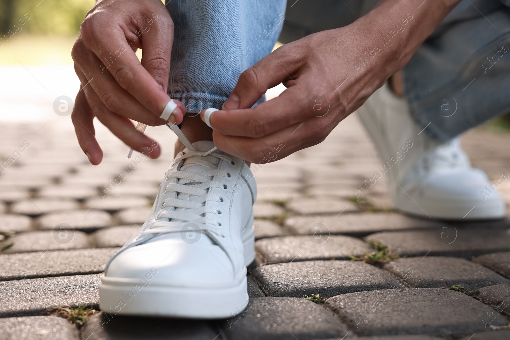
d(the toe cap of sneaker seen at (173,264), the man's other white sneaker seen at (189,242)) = 3.4 centimetres
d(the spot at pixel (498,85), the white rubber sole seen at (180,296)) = 49.7 centimetres
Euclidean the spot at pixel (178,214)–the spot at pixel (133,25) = 16.1 centimetres
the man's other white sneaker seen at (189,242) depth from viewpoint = 54.2 centimetres
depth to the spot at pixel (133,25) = 56.5 centimetres
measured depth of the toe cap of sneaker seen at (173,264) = 51.2 centimetres
